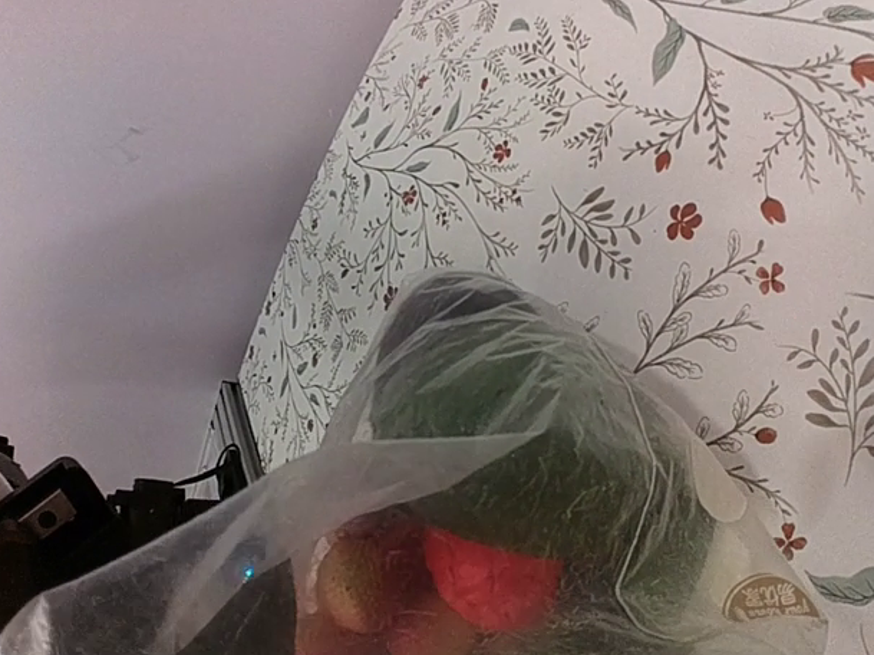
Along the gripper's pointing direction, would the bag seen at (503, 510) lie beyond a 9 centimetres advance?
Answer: No.
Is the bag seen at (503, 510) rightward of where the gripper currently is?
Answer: Yes.
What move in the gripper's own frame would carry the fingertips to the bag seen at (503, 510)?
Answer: Right by 2.6 centimetres, down by 2.9 centimetres and forward by 4.7 centimetres.
